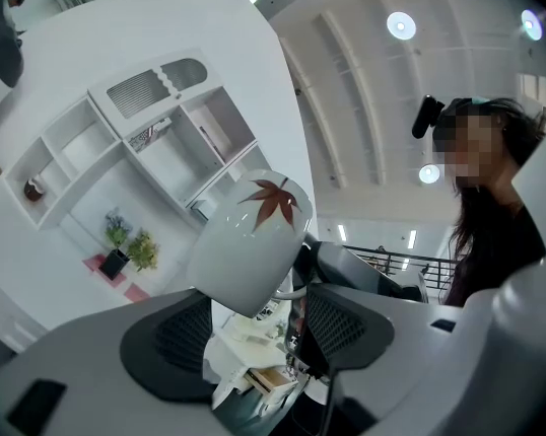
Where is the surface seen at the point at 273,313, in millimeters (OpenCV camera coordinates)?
(21, 1040, 1514)

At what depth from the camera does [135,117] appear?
420mm

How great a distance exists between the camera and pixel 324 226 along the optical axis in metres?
6.757

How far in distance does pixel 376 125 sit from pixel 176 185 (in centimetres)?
545.3

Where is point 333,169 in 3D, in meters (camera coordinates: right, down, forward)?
(2.305, -1.807, 5.511)

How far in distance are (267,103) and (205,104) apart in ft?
2.429

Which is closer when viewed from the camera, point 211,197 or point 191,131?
point 191,131

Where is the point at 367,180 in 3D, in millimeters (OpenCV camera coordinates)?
(3601, -1368, 5288)

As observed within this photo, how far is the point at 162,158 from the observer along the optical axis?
28.86 inches

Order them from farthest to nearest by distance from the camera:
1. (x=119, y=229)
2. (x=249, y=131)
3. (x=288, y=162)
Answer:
(x=288, y=162) → (x=249, y=131) → (x=119, y=229)

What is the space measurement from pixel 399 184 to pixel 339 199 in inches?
92.76

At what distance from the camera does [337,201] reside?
621.4 cm

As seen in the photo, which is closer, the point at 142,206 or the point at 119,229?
the point at 119,229

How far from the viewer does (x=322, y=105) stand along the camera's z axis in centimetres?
410.1

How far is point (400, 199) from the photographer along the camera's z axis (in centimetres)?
472.8

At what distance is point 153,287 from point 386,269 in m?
4.703

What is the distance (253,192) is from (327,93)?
18.014 ft

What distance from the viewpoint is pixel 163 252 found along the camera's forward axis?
0.772 metres

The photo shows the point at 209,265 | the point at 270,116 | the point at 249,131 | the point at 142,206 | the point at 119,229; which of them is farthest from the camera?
the point at 270,116

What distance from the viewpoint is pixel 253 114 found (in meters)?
1.220

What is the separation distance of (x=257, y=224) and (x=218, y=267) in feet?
0.099

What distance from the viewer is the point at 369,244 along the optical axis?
5914 mm

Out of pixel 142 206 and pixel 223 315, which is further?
pixel 223 315
